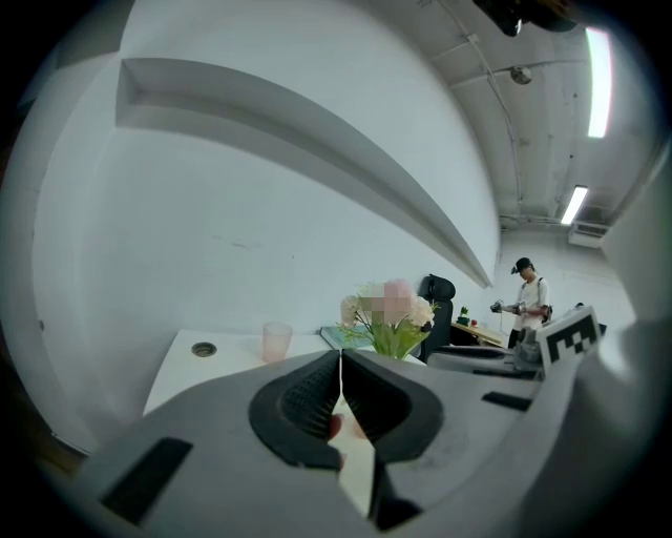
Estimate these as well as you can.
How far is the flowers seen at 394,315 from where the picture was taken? 0.228m from the camera.
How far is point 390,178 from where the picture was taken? 0.635m from the camera.
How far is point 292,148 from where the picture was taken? 0.466m from the camera.
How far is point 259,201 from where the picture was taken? 0.447m from the camera.
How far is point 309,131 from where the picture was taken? 0.454m from the camera.
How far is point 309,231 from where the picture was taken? 0.550m from the camera.
